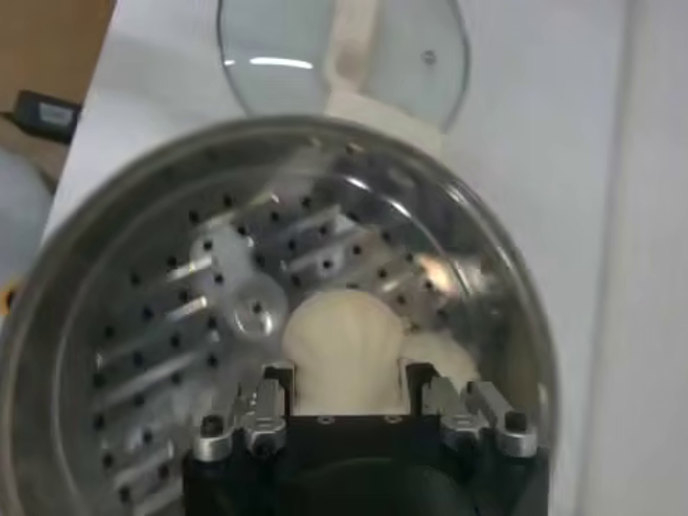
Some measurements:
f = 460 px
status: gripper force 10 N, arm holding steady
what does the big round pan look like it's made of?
it looks like shiny stainless steel.
Say the depth of the steamed baozi seen at (341, 344). Answer in cm.
23.2 cm.
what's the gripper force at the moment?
10 N
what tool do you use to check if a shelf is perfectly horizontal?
a spirit level
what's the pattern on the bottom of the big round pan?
small round holes and raised slots
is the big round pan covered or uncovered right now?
uncovered
how far the steamed baozi seen at (341, 344) from pixel (678, 112)
Answer in cm.
54.7 cm.
